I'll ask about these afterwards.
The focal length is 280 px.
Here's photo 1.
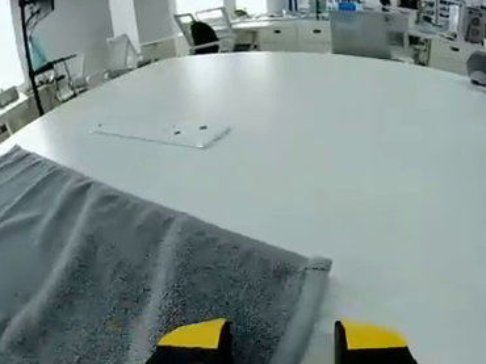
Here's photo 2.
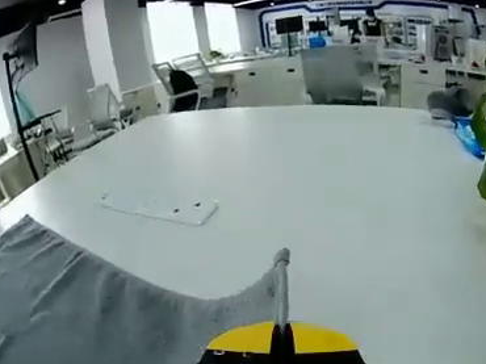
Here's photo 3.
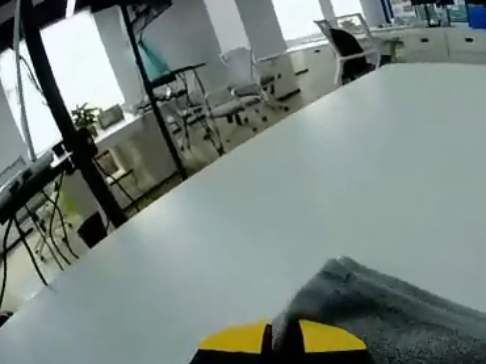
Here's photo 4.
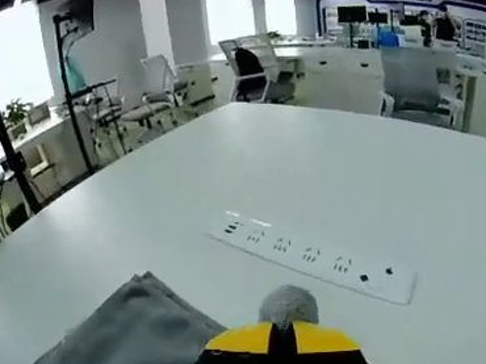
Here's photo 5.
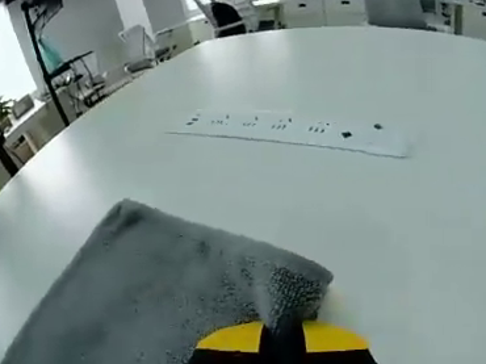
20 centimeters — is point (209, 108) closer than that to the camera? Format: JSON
{"value": false}
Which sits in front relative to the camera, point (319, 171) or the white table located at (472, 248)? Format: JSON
{"value": "white table located at (472, 248)"}
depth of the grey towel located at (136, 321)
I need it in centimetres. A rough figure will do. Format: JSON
{"value_cm": 14}
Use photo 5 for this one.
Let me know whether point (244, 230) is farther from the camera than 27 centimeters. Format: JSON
{"value": false}
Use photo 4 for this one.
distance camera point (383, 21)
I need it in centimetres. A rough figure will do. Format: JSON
{"value_cm": 440}
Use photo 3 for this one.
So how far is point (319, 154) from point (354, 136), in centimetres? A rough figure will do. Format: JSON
{"value_cm": 6}
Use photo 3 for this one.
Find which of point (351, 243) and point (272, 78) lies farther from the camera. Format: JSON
{"value": "point (272, 78)"}
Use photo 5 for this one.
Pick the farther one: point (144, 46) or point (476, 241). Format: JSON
{"value": "point (144, 46)"}
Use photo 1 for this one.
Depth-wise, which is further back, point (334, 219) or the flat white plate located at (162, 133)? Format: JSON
{"value": "flat white plate located at (162, 133)"}
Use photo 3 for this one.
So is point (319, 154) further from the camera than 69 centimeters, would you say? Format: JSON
{"value": false}
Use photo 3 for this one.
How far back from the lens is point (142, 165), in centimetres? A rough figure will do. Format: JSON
{"value_cm": 268}
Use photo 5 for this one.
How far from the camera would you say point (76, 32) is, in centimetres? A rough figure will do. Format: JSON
{"value_cm": 342}
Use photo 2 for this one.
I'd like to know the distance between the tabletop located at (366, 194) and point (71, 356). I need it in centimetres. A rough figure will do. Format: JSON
{"value_cm": 41}
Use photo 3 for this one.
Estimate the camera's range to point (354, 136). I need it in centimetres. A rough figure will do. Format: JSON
{"value_cm": 32}
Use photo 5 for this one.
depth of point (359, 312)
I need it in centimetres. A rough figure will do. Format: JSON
{"value_cm": 12}
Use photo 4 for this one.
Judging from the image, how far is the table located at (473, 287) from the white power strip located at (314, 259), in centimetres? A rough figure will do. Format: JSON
{"value_cm": 21}
